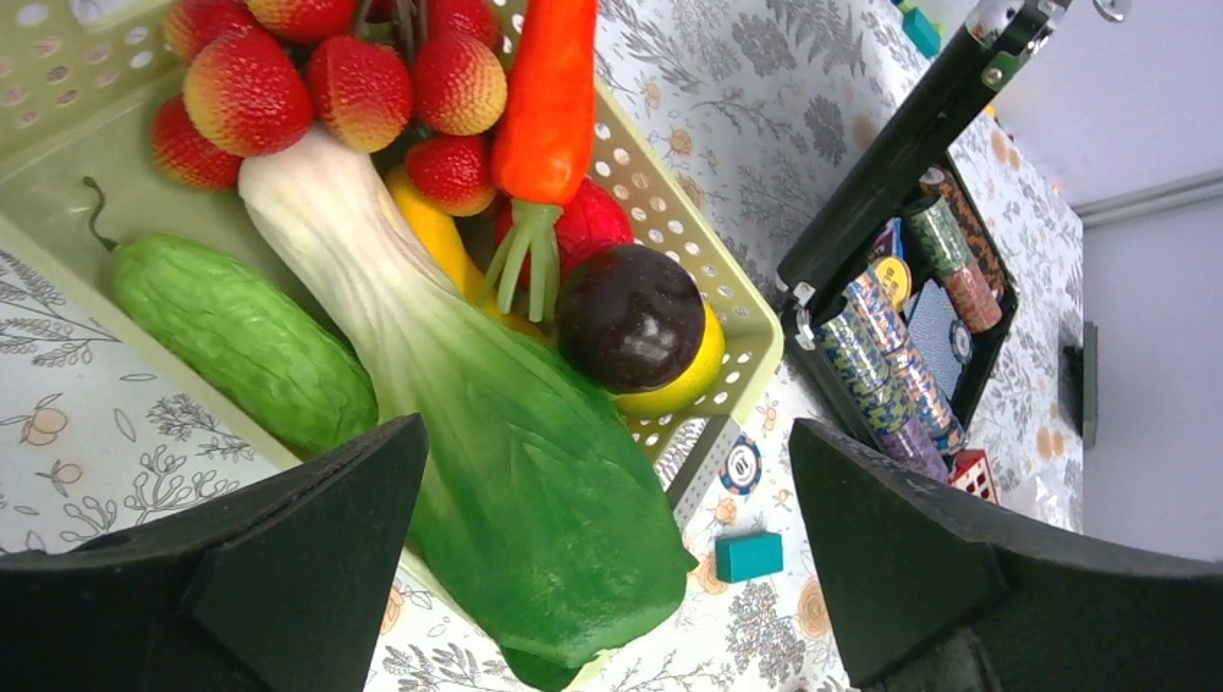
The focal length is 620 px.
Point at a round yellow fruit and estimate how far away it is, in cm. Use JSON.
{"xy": [639, 410], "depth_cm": 31.4}
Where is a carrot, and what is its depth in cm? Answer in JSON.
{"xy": [545, 129], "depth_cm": 24.9}
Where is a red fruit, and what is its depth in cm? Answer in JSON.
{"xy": [244, 87], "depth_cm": 19.9}
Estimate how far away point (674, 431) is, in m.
0.324
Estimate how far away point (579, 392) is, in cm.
24.8
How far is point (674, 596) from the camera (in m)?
0.219
